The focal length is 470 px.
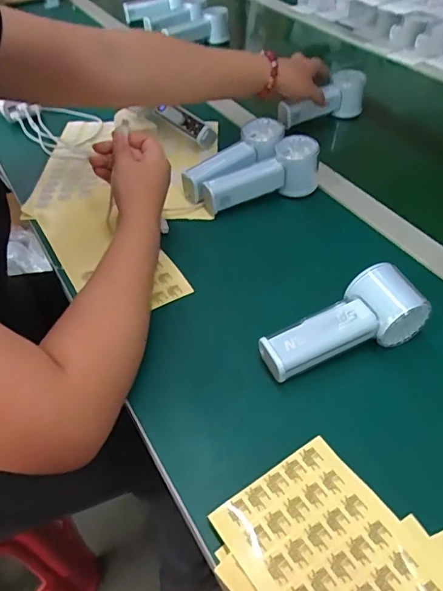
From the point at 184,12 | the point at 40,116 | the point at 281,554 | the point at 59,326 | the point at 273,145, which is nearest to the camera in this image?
the point at 281,554

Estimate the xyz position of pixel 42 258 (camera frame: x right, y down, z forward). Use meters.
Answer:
(-0.463, -0.097, 1.222)

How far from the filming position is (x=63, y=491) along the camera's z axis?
0.55 m

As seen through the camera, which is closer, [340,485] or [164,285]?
[340,485]

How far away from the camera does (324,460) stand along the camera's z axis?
35.4cm

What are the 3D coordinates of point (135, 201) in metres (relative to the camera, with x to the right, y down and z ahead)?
(-0.086, -0.094, 0.470)

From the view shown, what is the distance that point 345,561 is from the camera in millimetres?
305

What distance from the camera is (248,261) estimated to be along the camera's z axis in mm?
564

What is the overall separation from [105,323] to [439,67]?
90.3 cm

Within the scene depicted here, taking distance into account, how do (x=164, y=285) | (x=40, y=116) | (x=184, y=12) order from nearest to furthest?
(x=164, y=285) < (x=40, y=116) < (x=184, y=12)

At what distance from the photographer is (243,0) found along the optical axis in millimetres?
1378

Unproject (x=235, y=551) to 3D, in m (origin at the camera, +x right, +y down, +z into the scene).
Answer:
(0.009, 0.170, 0.312)

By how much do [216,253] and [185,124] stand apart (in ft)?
0.75

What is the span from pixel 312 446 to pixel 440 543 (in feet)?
0.34

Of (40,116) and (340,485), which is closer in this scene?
(340,485)

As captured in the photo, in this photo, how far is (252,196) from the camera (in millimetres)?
590

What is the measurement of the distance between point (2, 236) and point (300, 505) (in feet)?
1.27

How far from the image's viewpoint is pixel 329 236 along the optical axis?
57.3 cm

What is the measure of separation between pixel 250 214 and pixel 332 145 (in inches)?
12.15

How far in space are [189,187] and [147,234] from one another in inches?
6.22

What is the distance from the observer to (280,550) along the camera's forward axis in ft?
1.01

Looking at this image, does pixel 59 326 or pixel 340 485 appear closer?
pixel 340 485

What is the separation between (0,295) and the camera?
56.3 centimetres
